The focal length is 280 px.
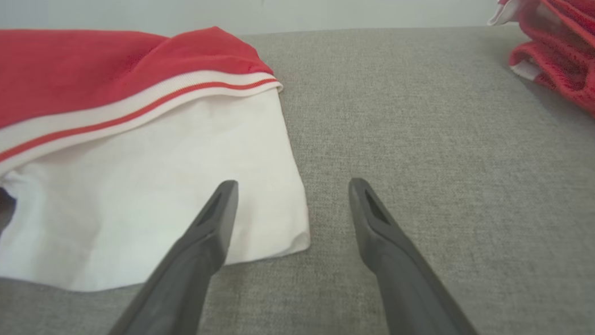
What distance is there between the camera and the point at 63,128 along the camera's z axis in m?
0.128

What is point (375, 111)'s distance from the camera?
0.173m

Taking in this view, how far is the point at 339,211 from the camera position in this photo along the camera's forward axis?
0.411 ft

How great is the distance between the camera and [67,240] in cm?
11.3

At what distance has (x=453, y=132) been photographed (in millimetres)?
153

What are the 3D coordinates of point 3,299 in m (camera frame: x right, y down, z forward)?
(-0.127, 0.057, 0.113)

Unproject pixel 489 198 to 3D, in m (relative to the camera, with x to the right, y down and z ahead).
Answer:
(0.087, 0.014, 0.122)

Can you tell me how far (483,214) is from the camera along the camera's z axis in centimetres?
11.7

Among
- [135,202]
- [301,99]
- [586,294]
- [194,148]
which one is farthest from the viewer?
[301,99]

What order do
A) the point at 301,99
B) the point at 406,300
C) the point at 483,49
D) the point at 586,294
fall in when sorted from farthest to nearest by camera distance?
the point at 483,49 → the point at 301,99 → the point at 586,294 → the point at 406,300

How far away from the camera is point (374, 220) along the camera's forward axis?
8.9 cm

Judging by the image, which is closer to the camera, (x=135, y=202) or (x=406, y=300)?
(x=406, y=300)

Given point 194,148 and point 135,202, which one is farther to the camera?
point 194,148

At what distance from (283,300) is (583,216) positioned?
0.132m

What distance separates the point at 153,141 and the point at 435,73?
193 millimetres

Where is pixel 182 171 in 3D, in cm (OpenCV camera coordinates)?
(-5.8, 0.2, 14.2)

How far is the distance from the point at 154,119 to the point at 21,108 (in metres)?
0.055

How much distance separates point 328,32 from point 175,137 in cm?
20.8

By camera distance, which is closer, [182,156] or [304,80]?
[182,156]

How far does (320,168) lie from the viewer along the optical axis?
144 millimetres

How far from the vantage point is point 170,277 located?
6.9 cm

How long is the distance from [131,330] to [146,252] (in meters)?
0.066

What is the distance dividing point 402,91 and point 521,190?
9.5cm
